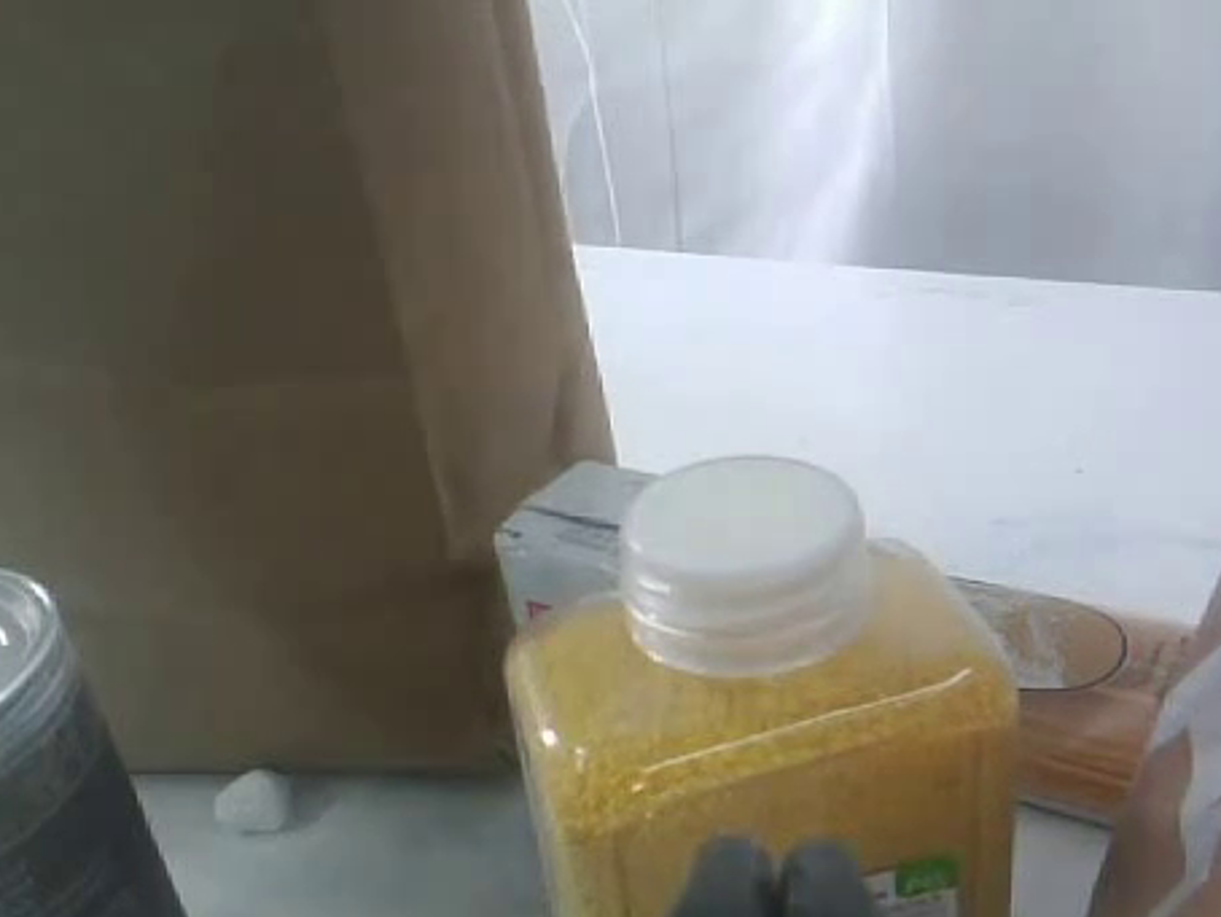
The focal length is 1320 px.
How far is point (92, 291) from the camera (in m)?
0.322
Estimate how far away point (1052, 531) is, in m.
0.506
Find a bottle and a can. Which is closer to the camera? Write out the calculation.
Bottle: pixel (759, 697), depth: about 21.1 cm
Can: pixel (30, 888), depth: about 26.2 cm
Compare the depths: 21.1 < 26.2
Answer: bottle
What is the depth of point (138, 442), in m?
0.344
